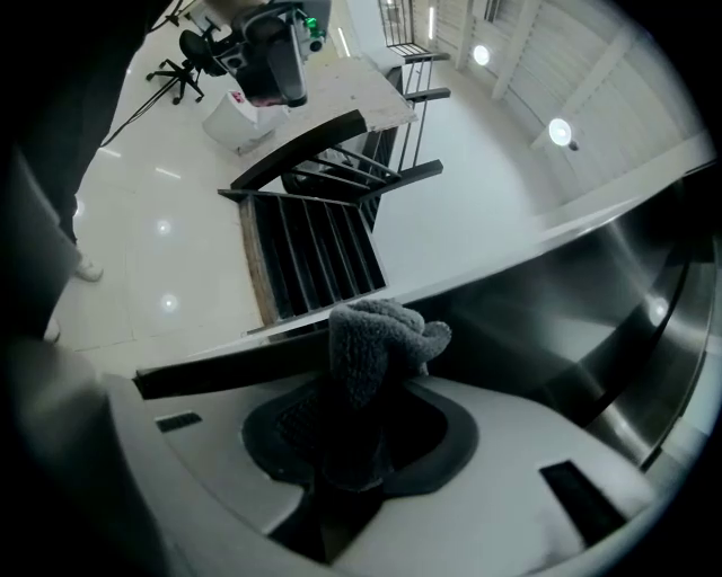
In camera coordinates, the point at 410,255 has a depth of 3.00 meters.
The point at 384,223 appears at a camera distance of 3.14 meters.
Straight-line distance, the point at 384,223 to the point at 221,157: 2.69 meters.
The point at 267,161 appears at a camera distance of 1.15 meters.
